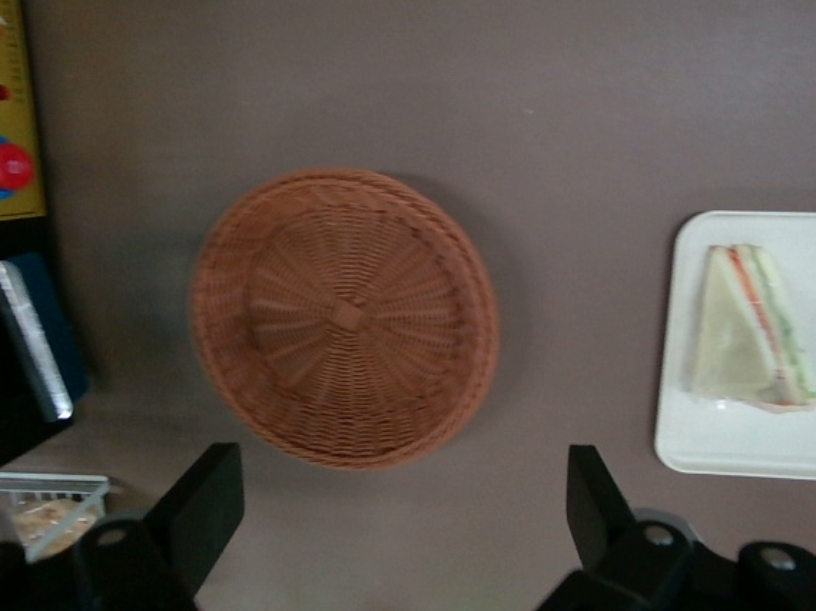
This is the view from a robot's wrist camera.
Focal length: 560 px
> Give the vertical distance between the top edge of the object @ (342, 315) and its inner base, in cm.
4.7
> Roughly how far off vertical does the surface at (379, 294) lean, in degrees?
87
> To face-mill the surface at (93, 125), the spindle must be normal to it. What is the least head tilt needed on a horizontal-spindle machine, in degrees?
90
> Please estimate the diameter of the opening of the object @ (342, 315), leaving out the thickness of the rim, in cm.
27.1
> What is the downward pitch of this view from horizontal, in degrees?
70
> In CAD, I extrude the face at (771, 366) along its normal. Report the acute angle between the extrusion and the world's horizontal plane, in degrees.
86
